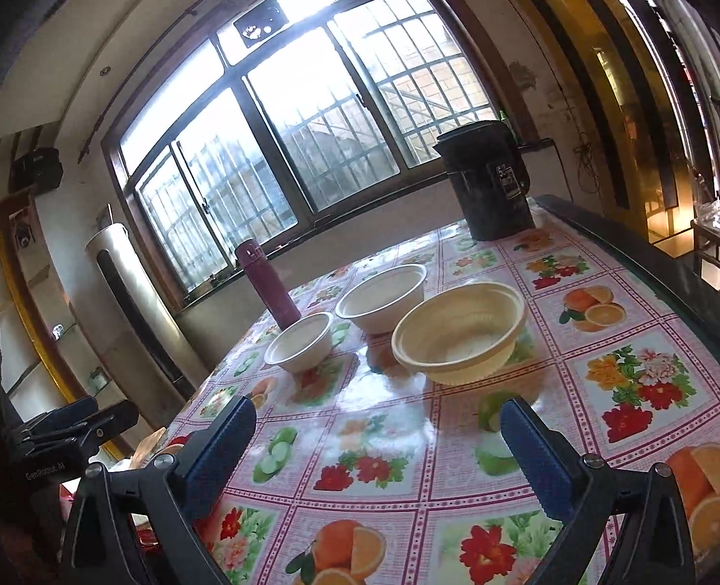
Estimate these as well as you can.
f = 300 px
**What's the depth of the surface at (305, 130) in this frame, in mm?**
1557

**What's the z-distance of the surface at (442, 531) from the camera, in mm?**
139

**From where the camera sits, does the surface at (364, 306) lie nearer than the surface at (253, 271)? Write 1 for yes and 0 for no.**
1

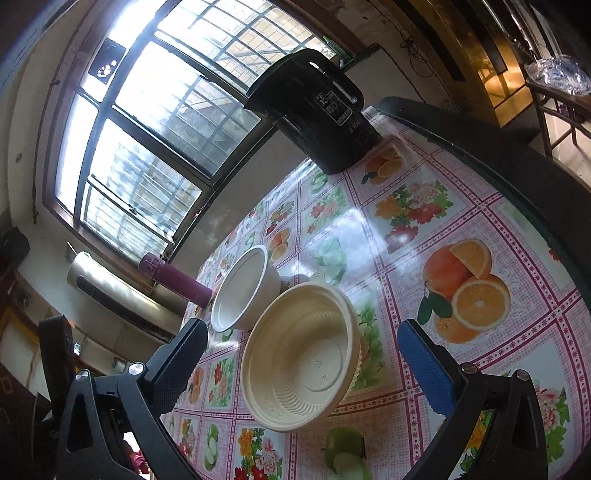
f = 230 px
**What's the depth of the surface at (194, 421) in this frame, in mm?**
312

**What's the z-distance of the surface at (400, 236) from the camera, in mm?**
227

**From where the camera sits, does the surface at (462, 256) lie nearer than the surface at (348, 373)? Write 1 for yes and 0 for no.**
0

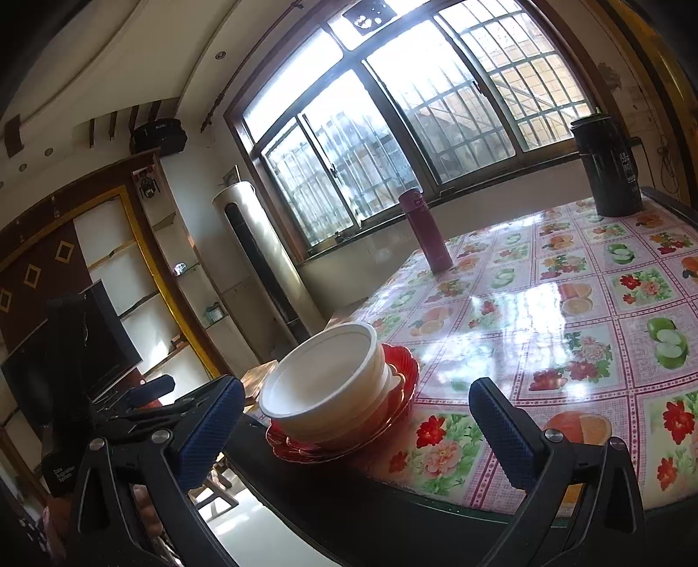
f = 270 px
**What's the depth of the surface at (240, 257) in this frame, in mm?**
2247

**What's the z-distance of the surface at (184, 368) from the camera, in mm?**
1771

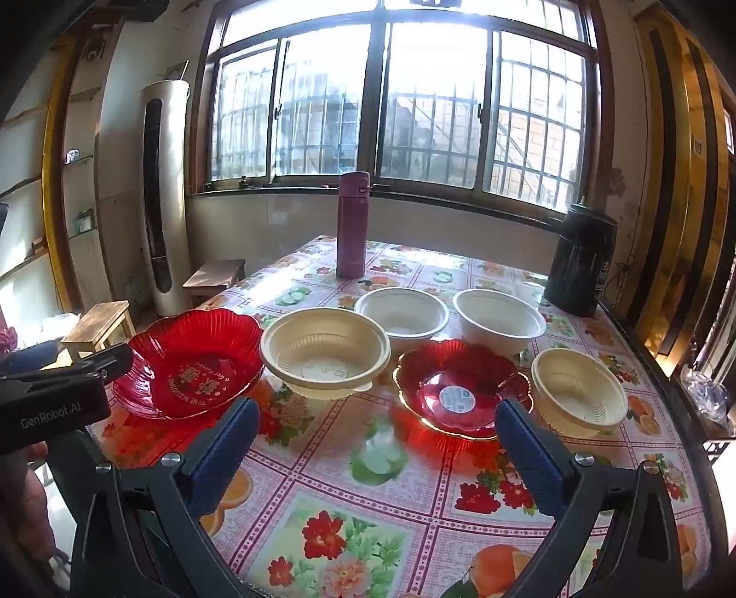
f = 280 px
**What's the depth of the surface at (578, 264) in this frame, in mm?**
505

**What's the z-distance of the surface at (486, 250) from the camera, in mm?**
1323

